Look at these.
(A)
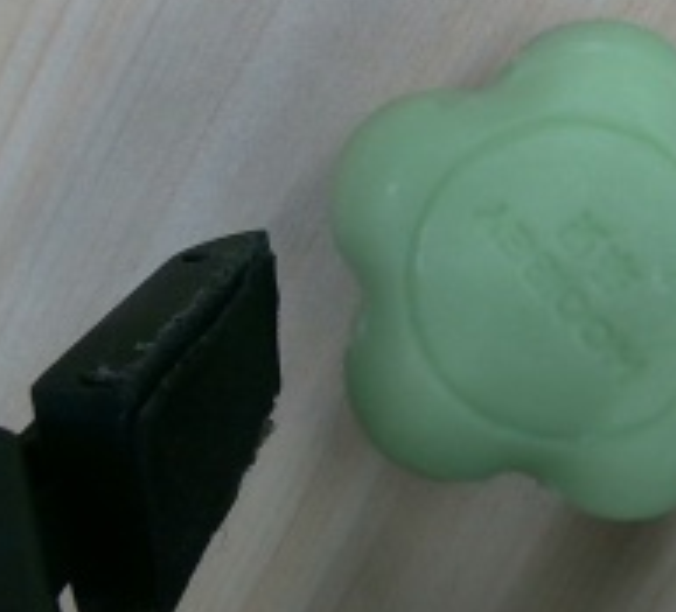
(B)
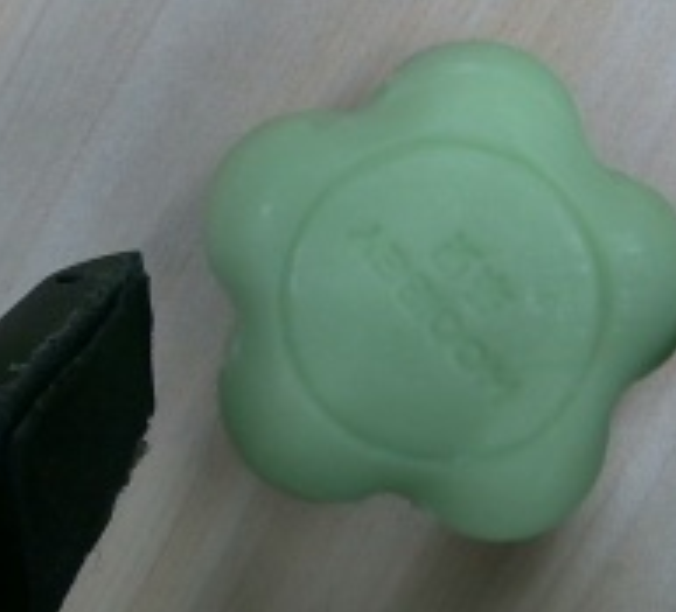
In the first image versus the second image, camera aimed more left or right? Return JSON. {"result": "left"}
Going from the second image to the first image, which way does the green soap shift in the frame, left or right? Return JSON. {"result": "right"}
